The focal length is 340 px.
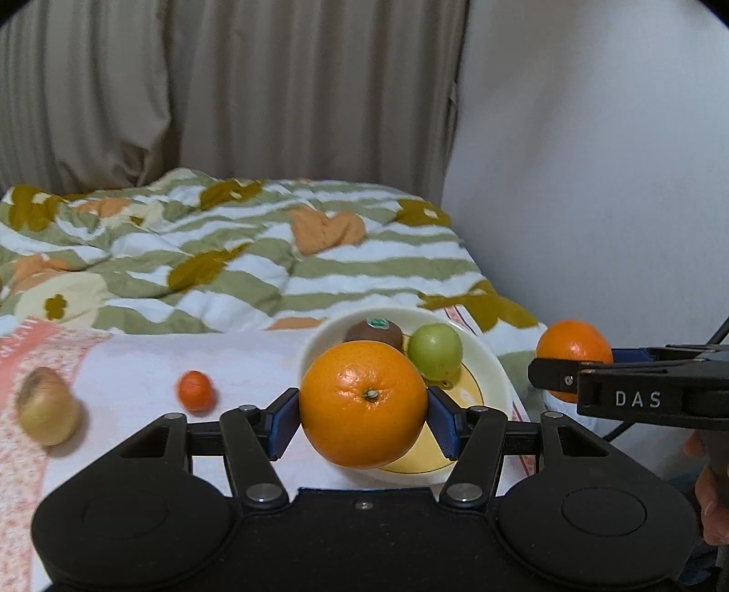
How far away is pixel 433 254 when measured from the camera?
34.16 inches

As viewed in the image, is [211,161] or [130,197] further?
[211,161]

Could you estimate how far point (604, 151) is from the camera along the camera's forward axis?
1.803ft

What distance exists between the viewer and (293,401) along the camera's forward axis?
0.131m

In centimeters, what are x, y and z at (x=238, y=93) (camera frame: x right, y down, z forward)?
(-48.6, -85.8, 102.4)

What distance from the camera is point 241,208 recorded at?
97.3 cm

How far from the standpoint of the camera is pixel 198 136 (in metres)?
1.081

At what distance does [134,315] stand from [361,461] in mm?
655

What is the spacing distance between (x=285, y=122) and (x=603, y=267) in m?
1.189

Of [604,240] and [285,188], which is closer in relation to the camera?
[604,240]

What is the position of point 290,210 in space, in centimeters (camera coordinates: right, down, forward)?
(-21.6, -30.8, 92.6)

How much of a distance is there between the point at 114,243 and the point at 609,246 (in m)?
1.233

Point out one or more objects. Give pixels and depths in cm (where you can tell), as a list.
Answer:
- wall (592,182): 60.5 cm
- cream plate (495,364): 32.3 cm
- small tangerine (196,390): 26.3 cm
- striped flowered quilt (255,255): 71.5 cm
- green fruit (435,349): 31.2 cm
- brown kiwi (374,333)

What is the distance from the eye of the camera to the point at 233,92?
1.018 metres

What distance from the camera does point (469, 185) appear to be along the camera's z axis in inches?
44.00

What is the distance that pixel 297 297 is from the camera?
2.339 ft

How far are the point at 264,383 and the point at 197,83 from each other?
4.000 feet

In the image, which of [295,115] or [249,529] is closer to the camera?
[249,529]
